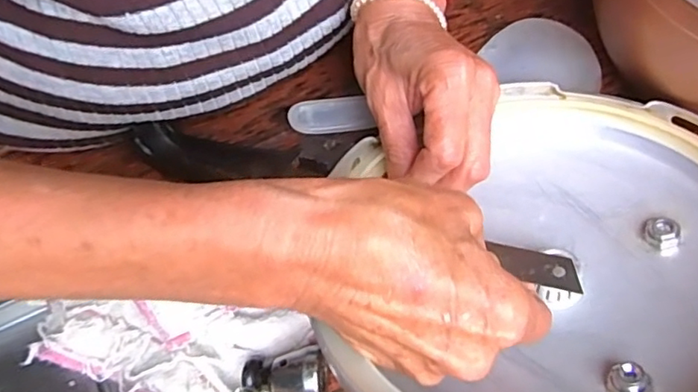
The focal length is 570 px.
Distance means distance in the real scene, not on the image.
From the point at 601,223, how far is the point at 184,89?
0.227m

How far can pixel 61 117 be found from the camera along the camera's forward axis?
1.064 ft

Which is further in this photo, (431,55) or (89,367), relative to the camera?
(89,367)

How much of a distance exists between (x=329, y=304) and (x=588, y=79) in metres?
0.240

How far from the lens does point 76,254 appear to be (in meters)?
0.175

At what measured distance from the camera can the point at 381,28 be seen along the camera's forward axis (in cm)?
29.2

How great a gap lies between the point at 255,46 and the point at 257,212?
0.508 feet

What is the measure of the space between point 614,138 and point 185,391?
0.266 metres

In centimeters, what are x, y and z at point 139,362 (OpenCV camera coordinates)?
(-10.1, 8.3, 29.9)

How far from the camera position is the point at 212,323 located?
0.951 feet

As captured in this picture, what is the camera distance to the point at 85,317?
0.320 m

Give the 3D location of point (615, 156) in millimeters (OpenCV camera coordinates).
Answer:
(154, -23, 308)

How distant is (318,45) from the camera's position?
338 millimetres

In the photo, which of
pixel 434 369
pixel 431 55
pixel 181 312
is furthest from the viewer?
pixel 181 312

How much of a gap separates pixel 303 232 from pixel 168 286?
46mm

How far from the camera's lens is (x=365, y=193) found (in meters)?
0.186

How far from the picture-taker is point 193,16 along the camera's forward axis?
0.276 m

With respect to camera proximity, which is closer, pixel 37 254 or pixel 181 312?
pixel 37 254

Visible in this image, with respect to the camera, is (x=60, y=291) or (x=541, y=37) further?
(x=541, y=37)

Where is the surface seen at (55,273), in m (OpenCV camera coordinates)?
(-0.082, 0.023, 0.179)

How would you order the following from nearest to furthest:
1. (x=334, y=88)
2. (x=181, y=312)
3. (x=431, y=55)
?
(x=431, y=55) < (x=181, y=312) < (x=334, y=88)

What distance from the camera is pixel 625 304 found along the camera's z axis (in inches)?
9.80

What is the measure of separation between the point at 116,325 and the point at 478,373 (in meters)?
0.201
